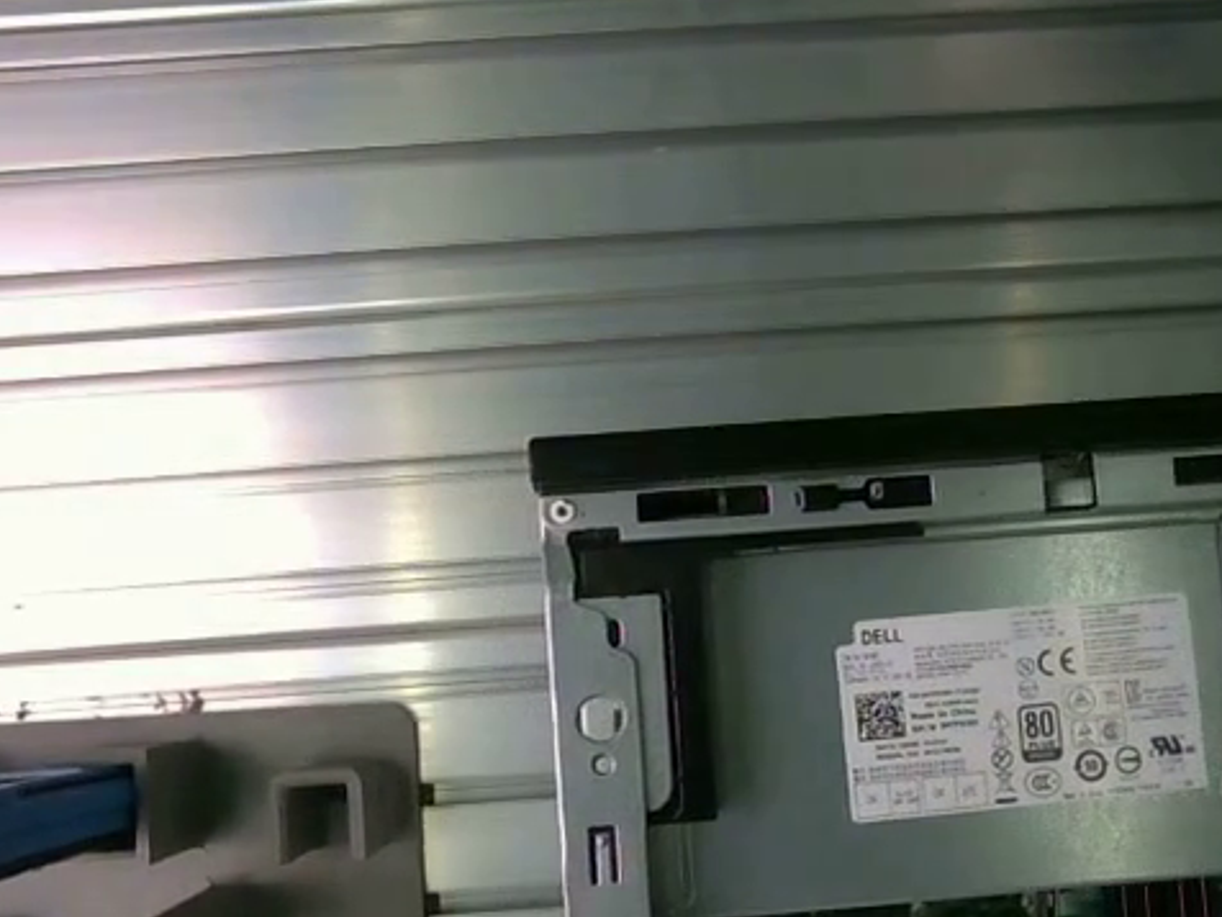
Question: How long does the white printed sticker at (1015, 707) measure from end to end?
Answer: 78 millimetres.

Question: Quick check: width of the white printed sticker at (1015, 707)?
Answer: 41 millimetres.

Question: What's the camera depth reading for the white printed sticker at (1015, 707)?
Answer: 216 millimetres.

